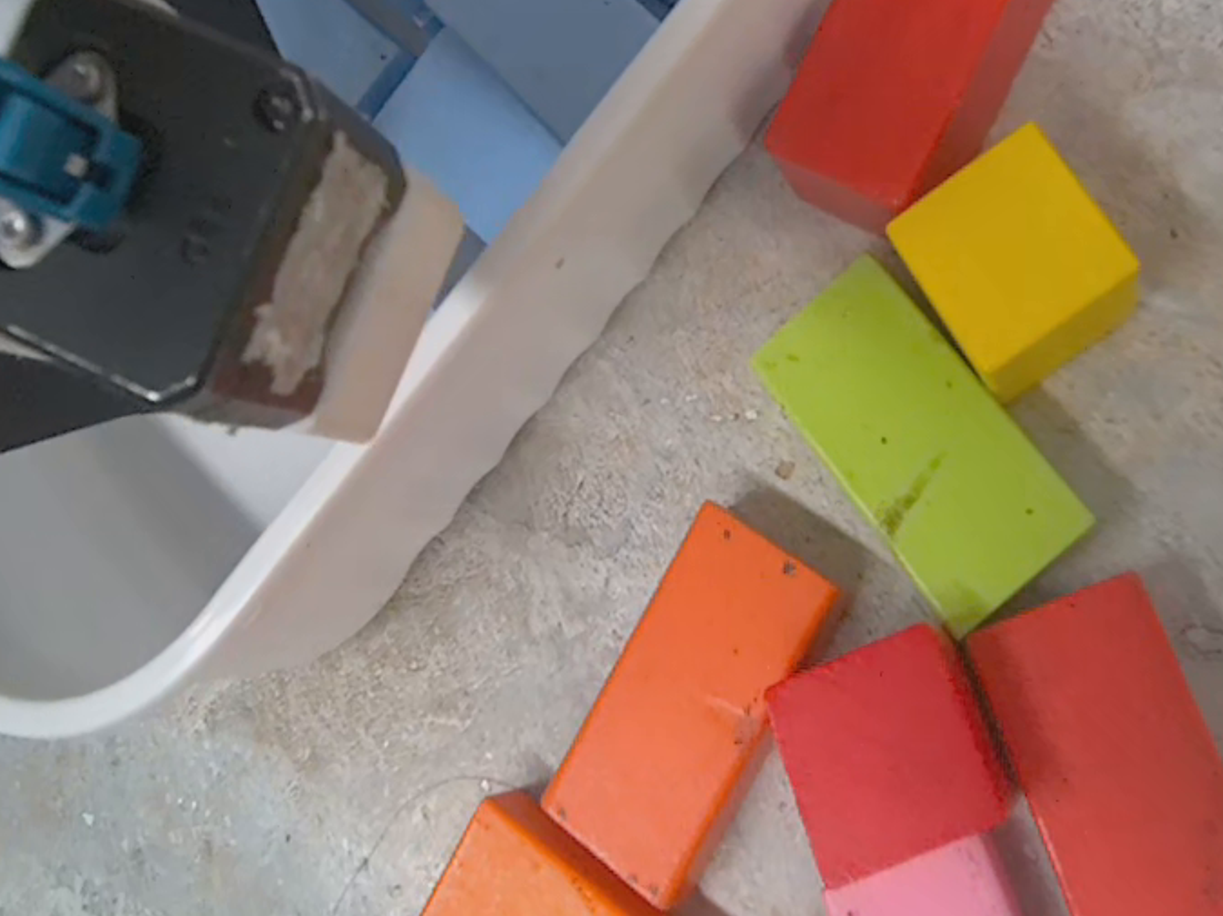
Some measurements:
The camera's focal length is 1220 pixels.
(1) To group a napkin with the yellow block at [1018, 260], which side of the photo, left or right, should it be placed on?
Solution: right
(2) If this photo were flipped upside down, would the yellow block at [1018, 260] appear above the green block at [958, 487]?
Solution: no
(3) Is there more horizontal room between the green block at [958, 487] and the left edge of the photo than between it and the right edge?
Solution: yes
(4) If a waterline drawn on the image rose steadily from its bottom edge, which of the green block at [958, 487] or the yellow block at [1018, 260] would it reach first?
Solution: the green block
